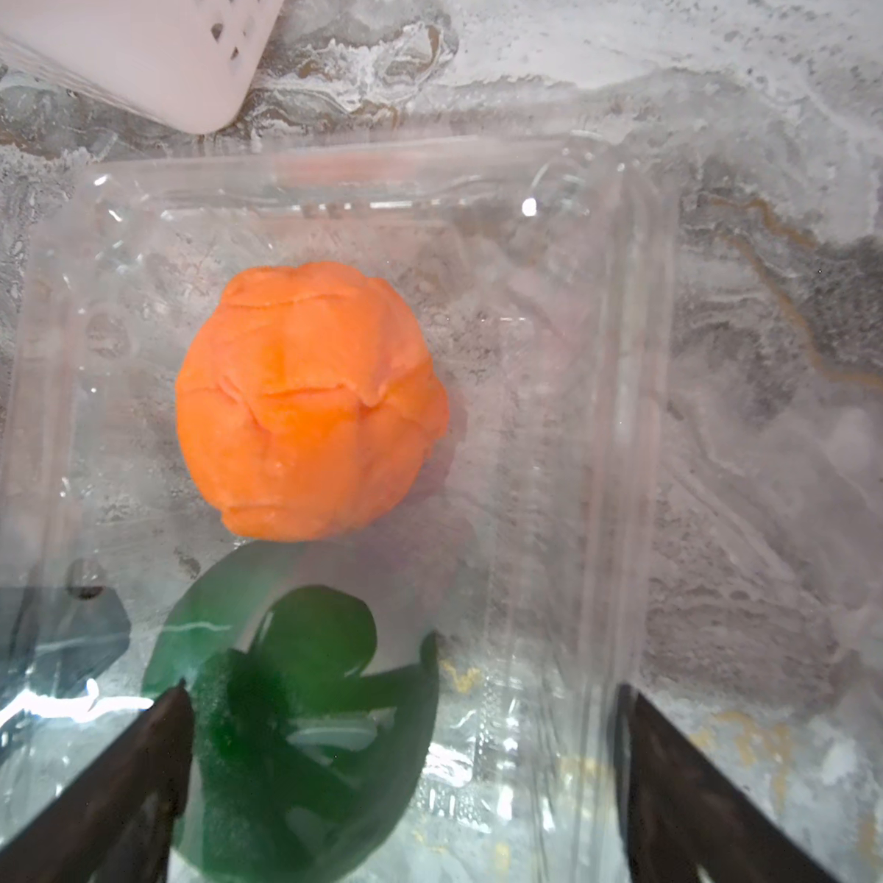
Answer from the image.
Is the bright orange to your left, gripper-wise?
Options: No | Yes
Yes
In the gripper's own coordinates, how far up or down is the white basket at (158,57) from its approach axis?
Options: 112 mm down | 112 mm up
112 mm up
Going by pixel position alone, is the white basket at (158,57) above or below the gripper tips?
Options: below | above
above
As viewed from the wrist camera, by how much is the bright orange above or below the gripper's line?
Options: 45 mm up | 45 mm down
45 mm up
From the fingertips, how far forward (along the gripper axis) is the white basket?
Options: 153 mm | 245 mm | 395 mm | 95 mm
95 mm
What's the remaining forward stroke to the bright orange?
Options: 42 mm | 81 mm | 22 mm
42 mm
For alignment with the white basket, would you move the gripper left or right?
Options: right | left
left
